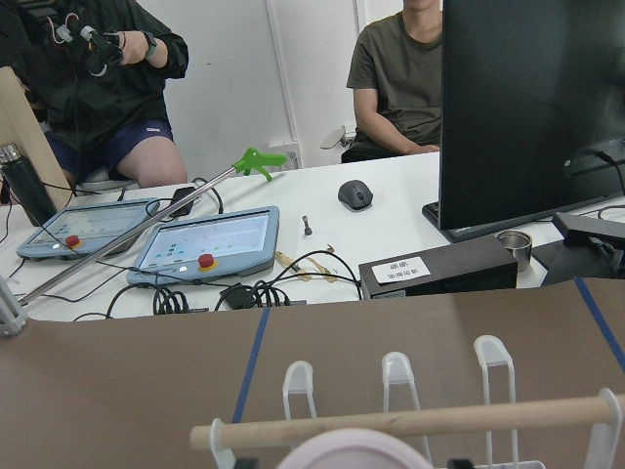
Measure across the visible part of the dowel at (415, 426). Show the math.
True span: about 1.2 cm
Endpoints: (414, 412), (416, 435)
Apparent span = sqrt((416 - 414)^2 + (435 - 412)^2) = 23 px
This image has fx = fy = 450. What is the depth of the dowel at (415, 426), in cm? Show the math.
Depth = focal length * true span / apparent span = 450 * 1.2 / 23 = 23.5 cm
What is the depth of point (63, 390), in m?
0.56
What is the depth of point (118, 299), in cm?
88.0
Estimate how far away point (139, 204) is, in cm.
116.8
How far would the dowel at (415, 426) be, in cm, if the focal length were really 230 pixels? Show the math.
Depth = focal length * true span / apparent span = 230 * 1.2 / 23 = 12.0 cm
